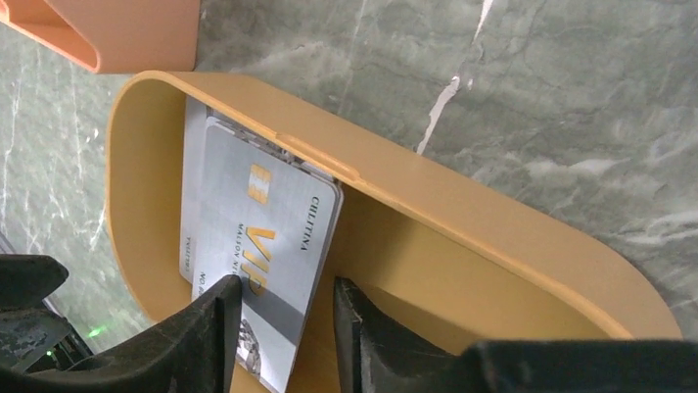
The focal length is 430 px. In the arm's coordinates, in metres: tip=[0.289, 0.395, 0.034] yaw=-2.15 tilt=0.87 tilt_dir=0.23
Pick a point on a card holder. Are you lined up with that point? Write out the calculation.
Card holder: at (465, 264)
Where the gripper would land if lowered vertically: (287, 286)
Error right in the image ≈ 0.054 m
Error up in the image ≈ 0.016 m
Image right, in the arm's axes = (cos(yaw), sin(yaw)) = (cos(-2.15), sin(-2.15)) = (-0.547, -0.837)
Image up, in the arm's axes = (-sin(yaw), cos(yaw)) = (0.837, -0.547)
Move = error right × image right + error up × image up = 0.054 × (-0.547, -0.837) + 0.016 × (0.837, -0.547) = (-0.016, -0.054) m
Target = tip + move = (0.289, 0.395) + (-0.016, -0.054) = (0.273, 0.341) m
Length of the move = √((-0.016)² + (-0.054)²) = 0.056 m
Lined up (within 0.02 m)? 0.056 ≥ 0.02, so no
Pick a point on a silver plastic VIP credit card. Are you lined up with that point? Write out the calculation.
Silver plastic VIP credit card: at (269, 205)
Where the gripper would land if lowered vertically: (287, 286)
Error right in the image ≈ 0.003 m
Error up in the image ≈ 0.032 m
Image right, in the arm's axes = (cos(yaw), sin(yaw)) = (cos(-2.15), sin(-2.15)) = (-0.547, -0.837)
Image up, in the arm's axes = (-sin(yaw), cos(yaw)) = (0.837, -0.547)
Move = error right × image right + error up × image up = 0.003 × (-0.547, -0.837) + 0.032 × (0.837, -0.547) = (0.025, -0.020) m
Target = tip + move = (0.289, 0.395) + (0.025, -0.020) = (0.314, 0.375) m
Length of the move = √(0.025² + (-0.020)²) = 0.032 m
Lined up (within 0.02 m)? 0.032 ≥ 0.02, so no
